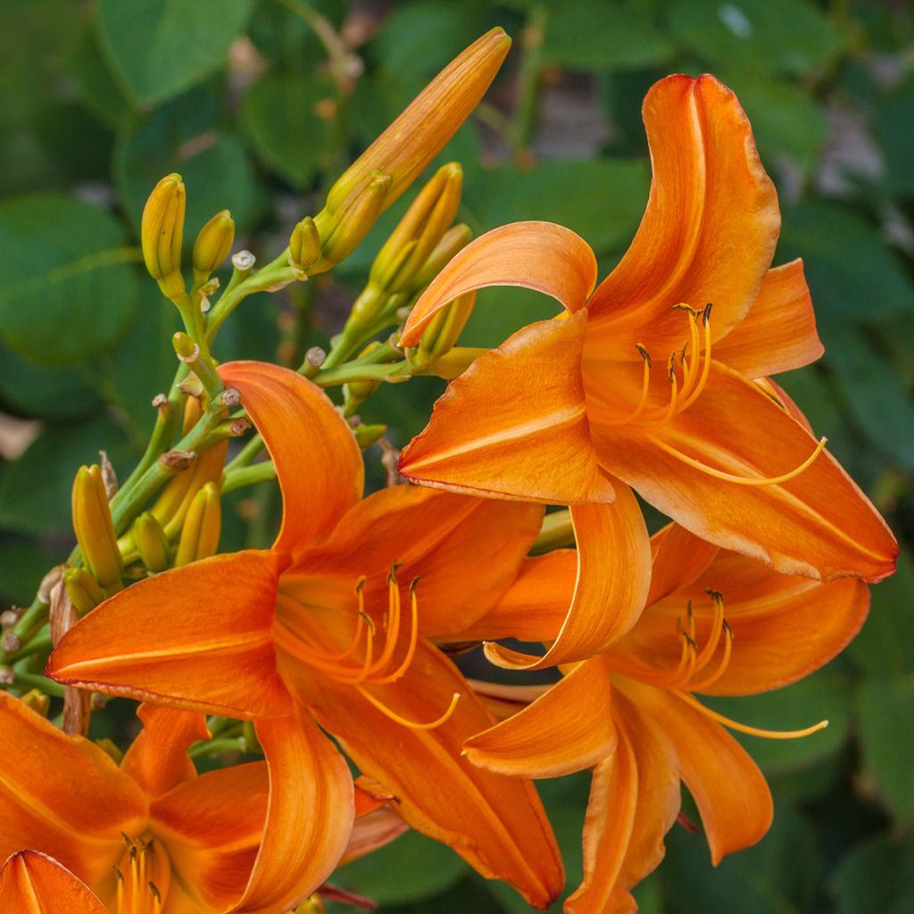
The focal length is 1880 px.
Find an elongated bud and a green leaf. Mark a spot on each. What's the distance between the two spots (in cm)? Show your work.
Elongated bud: at (426, 121), depth ≈ 44.3 cm
Green leaf: at (187, 156), depth ≈ 64.1 cm
Difference across the image ≈ 8.8 cm
Depth difference = 64.1 - 44.3 = 19.8 cm
Distance = √(difference across the image² + depth difference²) = √(8.8² + 19.8²) = 21.7 cm
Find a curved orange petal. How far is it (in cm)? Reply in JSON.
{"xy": [753, 512], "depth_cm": 43.0}
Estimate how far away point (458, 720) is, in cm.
42.8
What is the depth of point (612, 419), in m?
0.447
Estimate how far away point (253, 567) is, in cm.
40.6
